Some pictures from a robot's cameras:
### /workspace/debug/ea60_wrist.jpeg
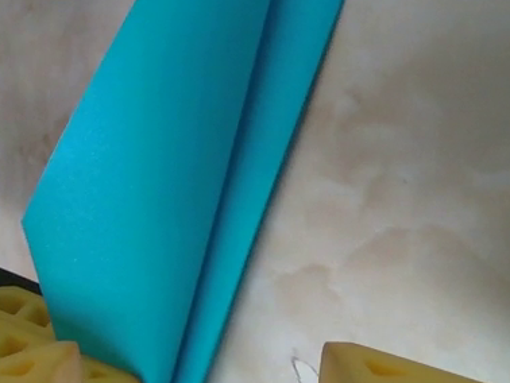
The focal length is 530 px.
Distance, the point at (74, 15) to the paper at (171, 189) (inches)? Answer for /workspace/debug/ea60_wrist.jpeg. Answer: about 5 inches
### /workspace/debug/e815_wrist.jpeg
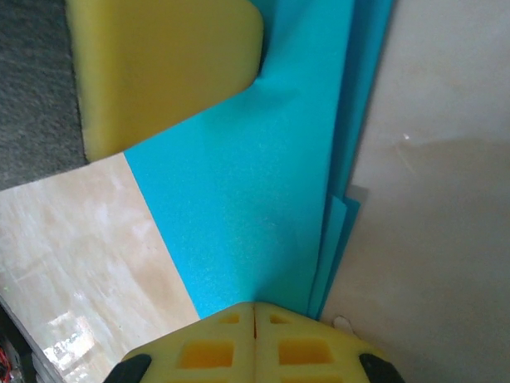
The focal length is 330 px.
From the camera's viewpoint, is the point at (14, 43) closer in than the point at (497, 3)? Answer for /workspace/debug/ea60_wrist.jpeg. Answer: no
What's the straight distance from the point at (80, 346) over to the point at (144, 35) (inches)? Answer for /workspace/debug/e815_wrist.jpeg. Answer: about 9 inches
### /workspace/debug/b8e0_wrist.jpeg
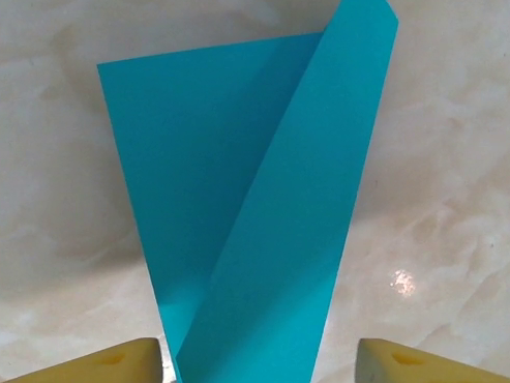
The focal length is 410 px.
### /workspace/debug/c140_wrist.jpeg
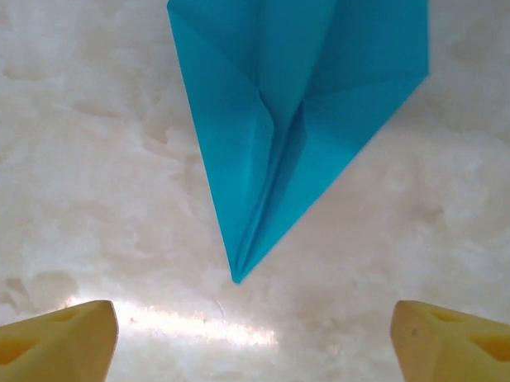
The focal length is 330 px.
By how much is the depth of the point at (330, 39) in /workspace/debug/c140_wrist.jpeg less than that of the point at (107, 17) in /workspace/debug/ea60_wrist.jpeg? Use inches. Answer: 2 inches
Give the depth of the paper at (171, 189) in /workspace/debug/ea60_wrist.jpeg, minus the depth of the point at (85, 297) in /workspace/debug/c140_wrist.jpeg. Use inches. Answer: -2 inches
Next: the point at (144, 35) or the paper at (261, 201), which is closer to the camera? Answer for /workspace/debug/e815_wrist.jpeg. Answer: the point at (144, 35)
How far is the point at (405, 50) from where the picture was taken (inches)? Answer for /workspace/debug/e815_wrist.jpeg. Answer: about 2 inches
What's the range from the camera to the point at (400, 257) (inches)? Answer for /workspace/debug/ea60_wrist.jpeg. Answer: about 5 inches
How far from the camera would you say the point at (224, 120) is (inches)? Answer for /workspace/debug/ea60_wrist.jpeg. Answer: about 5 inches
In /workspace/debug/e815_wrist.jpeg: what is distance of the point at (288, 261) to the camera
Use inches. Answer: about 3 inches
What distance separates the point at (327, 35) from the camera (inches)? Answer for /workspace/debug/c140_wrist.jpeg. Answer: about 6 inches
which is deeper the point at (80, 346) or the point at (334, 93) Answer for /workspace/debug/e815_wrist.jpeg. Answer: the point at (80, 346)
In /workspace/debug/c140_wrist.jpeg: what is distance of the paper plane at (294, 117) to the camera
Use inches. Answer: about 6 inches
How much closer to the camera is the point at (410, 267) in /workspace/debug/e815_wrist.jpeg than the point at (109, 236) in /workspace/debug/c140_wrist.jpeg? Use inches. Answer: 4 inches
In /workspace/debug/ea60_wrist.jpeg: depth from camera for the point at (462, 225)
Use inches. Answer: about 4 inches
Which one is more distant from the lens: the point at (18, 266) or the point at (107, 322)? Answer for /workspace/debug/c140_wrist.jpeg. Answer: the point at (18, 266)
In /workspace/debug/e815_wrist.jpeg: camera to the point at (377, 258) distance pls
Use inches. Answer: about 3 inches
